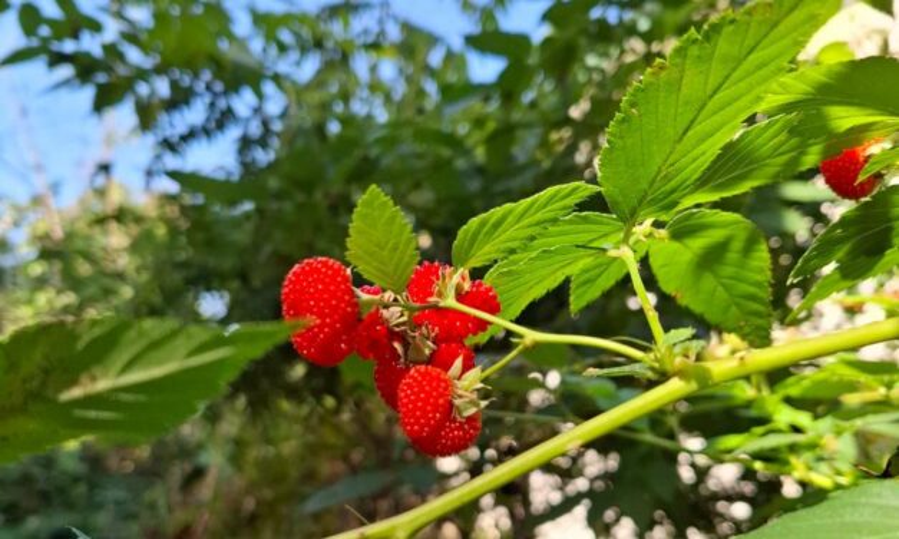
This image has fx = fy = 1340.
The maximum extent of the red raspberry at (321, 308) is roughly 1.9 centimeters.
A grasp on the red raspberry at (321, 308) requires a jaw opening of about 1.3 centimeters.
The distance between the lens and the berry stalk at (548, 336) is 23.2 centimeters.
The camera is separated from the red raspberry at (321, 308) by 23.0 centimeters.
The photo places the cluster of red raspberries at a depth of 24.2 centimeters.
